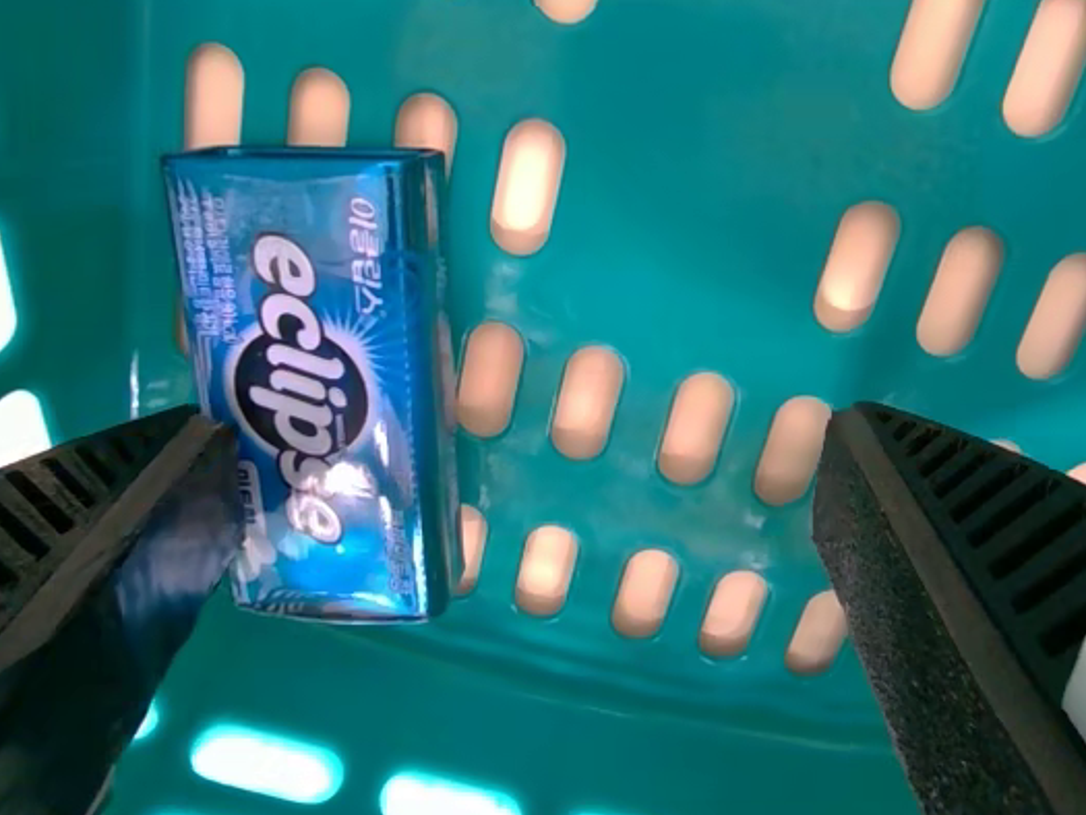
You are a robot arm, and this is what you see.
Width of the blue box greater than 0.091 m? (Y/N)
N

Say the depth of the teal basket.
about 0.128 m

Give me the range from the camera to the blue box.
about 0.116 m

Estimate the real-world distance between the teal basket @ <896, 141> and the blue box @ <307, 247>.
about 0.092 m

